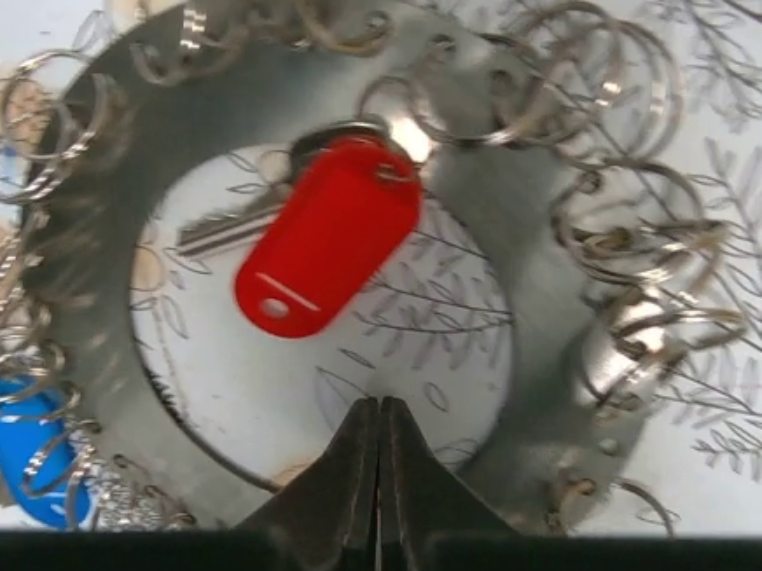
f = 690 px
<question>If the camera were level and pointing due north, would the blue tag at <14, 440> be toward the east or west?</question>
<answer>West</answer>
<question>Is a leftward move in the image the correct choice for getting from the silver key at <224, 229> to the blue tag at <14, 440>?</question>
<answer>Yes</answer>
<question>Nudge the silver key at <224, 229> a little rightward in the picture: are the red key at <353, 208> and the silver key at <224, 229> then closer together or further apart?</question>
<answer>Closer together</answer>
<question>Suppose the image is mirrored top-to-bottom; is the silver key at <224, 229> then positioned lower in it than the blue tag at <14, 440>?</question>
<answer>Yes</answer>
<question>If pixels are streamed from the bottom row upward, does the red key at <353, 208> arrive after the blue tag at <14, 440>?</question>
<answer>Yes</answer>
